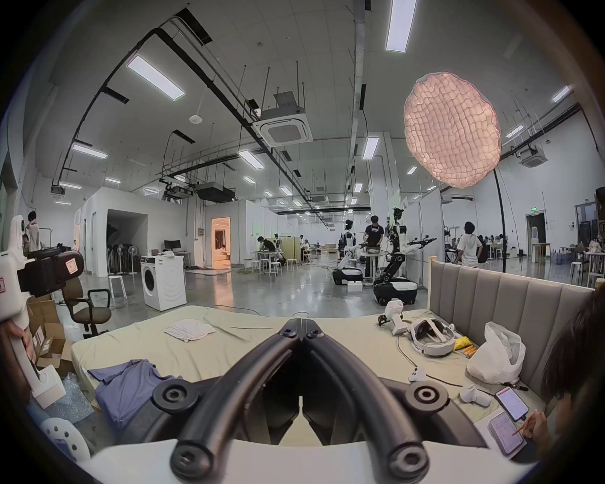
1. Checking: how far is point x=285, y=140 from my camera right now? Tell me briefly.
11.7 feet.
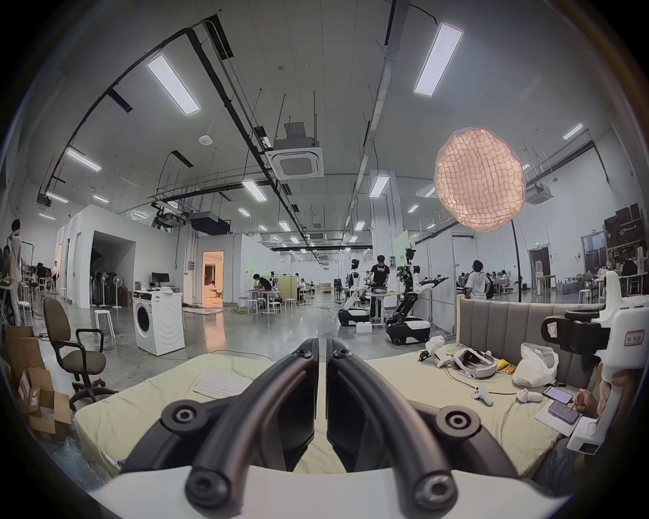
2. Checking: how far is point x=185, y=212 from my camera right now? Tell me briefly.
19.4 feet.
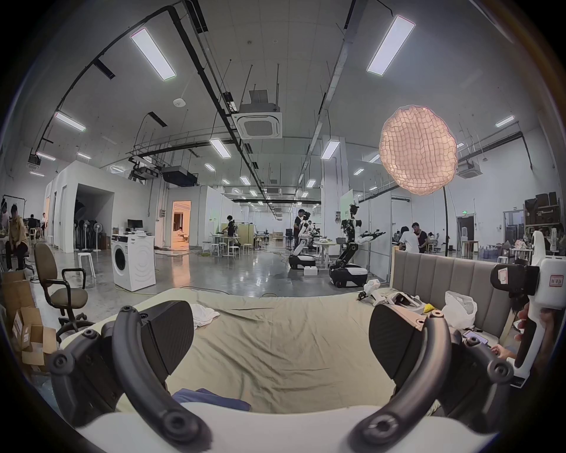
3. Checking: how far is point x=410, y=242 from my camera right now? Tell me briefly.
9.6 feet.
